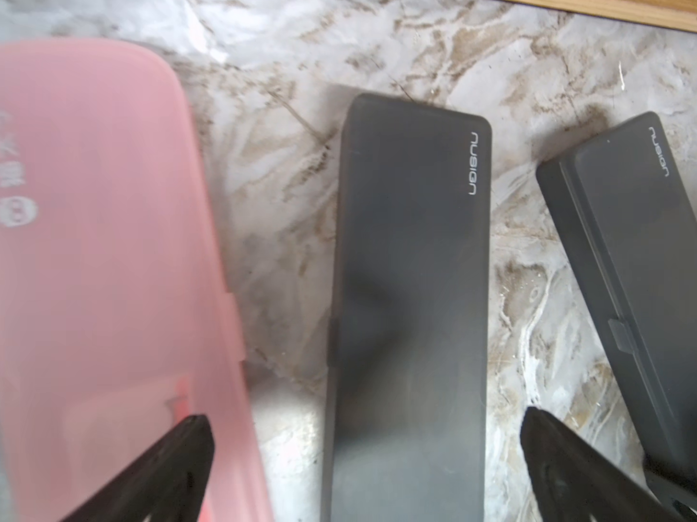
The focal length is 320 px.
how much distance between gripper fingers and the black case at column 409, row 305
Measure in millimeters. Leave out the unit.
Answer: 50
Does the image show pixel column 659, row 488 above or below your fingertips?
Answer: below
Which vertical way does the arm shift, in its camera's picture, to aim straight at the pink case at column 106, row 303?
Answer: up
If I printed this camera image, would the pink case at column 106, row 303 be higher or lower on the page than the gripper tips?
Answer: higher
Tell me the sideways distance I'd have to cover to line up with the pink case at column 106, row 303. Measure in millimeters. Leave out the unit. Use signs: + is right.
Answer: -90
